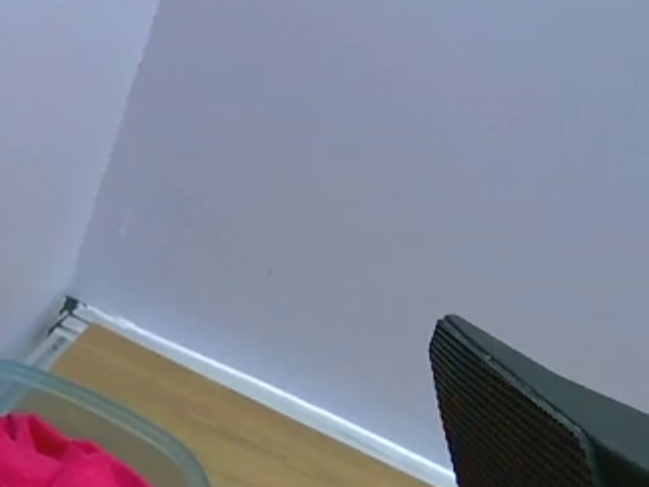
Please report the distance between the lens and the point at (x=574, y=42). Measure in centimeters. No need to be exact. Estimated at 72 centimeters.
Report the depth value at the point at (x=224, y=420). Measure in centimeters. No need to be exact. Roughly 81 centimeters from the viewpoint.
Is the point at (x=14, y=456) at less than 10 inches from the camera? No
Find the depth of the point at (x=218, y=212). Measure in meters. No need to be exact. The point at (x=218, y=212) sits about 0.84 meters away.
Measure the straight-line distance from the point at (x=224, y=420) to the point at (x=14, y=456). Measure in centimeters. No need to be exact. Estimated: 29 centimeters.
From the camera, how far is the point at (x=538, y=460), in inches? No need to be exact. Around 4 inches.
